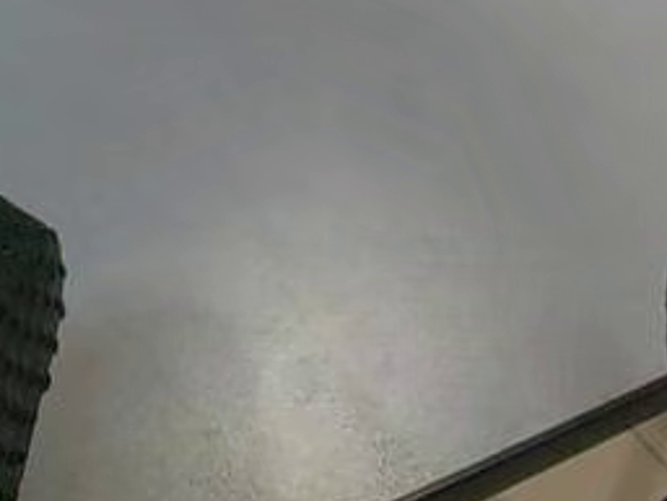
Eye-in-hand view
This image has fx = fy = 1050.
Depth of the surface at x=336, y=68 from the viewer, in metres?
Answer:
0.190 m
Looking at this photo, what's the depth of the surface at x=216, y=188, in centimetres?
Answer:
16.4 cm
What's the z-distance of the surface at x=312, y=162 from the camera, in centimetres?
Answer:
17.3 cm
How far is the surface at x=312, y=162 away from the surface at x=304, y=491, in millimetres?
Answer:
59 mm
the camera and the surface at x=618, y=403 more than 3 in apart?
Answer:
yes
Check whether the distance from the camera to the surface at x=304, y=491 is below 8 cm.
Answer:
no
